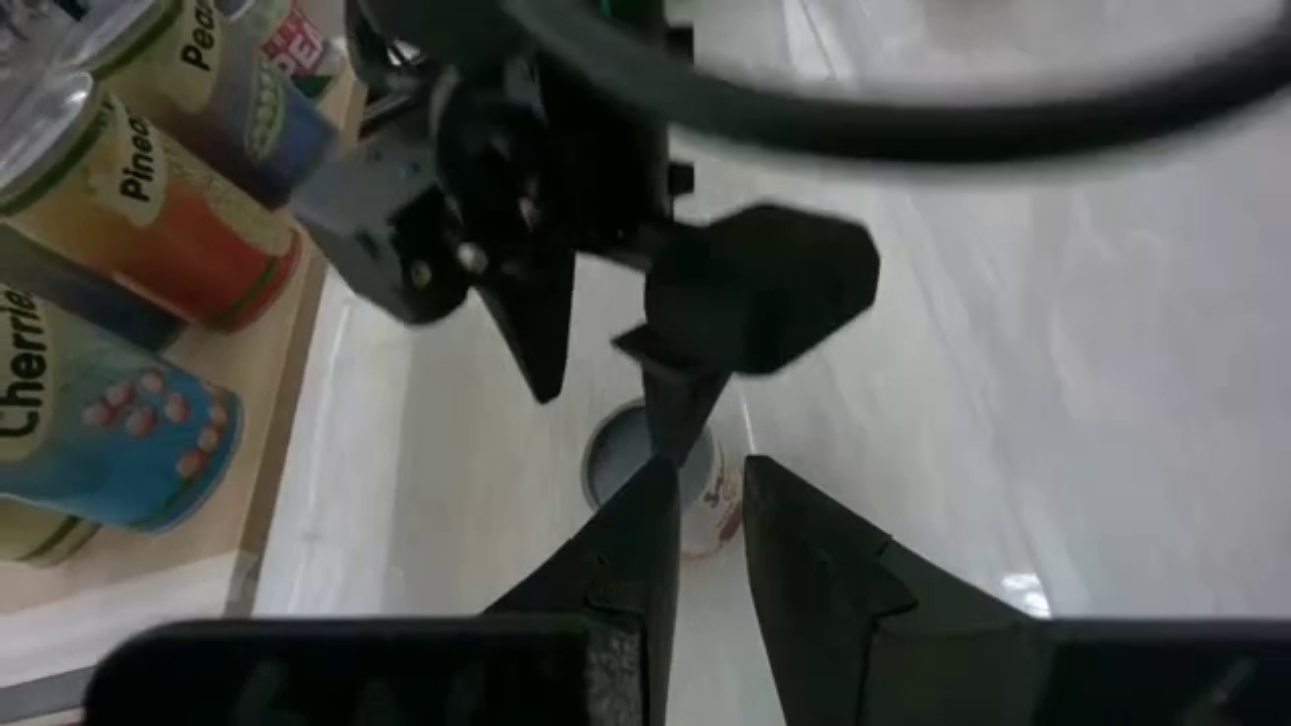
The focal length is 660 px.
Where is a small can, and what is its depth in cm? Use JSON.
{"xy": [118, 430], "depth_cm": 22.7}
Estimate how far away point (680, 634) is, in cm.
30.5
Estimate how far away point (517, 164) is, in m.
0.156
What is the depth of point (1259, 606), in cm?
23.0
